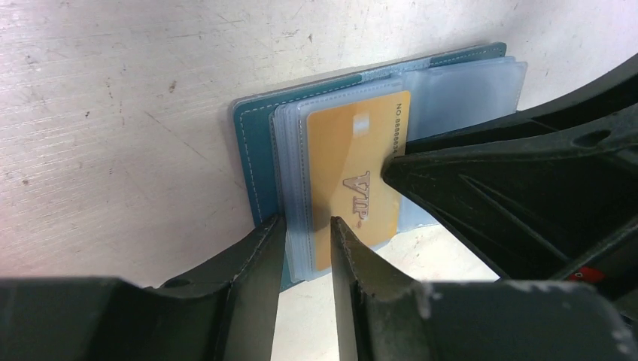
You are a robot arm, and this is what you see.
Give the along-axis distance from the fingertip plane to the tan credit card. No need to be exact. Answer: 0.03 m
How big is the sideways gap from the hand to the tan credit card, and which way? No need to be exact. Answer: right: 0.02 m
